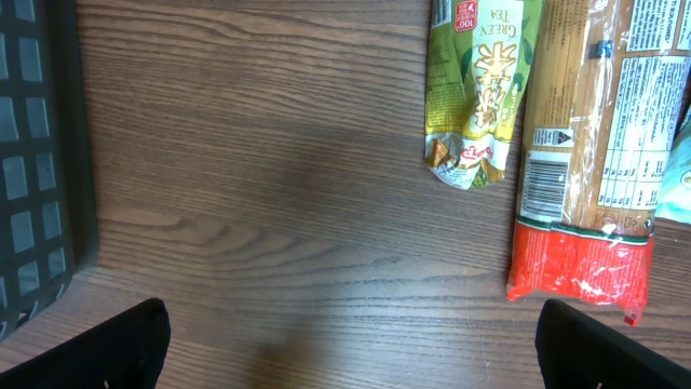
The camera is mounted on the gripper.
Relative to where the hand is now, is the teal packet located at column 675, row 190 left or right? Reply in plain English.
With the gripper as reference, the teal packet located at column 675, row 190 sits to the right.

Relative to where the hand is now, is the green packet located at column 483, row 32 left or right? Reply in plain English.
With the gripper as reference, the green packet located at column 483, row 32 sits to the right.

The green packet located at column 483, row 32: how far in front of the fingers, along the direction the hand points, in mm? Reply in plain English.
The green packet located at column 483, row 32 lies ahead of the gripper tips, along the gripper axis, by 135 mm.

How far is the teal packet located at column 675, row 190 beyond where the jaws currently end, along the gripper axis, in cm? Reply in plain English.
Along where the gripper points, the separation between its tips and the teal packet located at column 675, row 190 is 11.7 cm.

